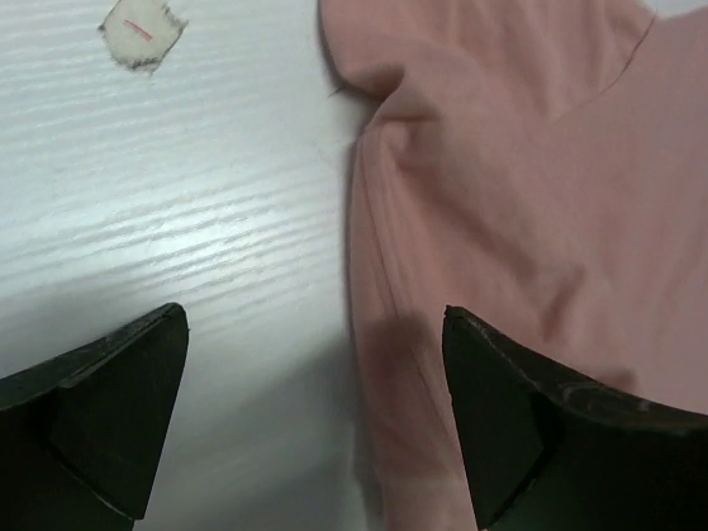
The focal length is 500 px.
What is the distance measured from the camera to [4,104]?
0.135 metres

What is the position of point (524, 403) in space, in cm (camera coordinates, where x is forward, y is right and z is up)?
(8.5, 2.9, -2.3)

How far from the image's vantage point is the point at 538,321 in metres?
0.197

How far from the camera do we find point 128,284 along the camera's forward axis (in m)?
0.146

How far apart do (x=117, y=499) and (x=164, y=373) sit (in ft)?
0.110

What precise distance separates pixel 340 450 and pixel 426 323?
0.054 meters

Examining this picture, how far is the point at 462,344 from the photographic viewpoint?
0.126 m

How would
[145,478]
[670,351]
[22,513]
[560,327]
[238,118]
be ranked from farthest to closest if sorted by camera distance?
[670,351], [560,327], [238,118], [145,478], [22,513]

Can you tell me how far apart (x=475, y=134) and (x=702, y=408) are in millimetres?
206

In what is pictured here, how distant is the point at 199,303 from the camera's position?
0.508 feet

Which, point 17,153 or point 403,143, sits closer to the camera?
point 17,153

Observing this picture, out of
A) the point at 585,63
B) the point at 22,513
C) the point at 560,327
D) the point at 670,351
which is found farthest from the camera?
the point at 670,351

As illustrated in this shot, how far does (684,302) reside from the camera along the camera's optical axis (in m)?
0.266

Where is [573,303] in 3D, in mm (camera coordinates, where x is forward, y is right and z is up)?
(194, 84, -15)

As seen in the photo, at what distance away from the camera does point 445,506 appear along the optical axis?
0.581 feet

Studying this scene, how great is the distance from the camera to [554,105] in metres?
0.226

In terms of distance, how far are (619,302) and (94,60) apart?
0.790 feet

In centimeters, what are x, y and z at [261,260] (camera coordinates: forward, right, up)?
(16.5, -3.1, 0.2)

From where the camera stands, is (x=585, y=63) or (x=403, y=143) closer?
(x=403, y=143)

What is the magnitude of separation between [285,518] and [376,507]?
0.034 m

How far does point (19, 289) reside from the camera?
13.3 centimetres

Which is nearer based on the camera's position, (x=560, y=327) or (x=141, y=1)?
(x=141, y=1)

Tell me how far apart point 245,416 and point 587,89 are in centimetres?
21.0
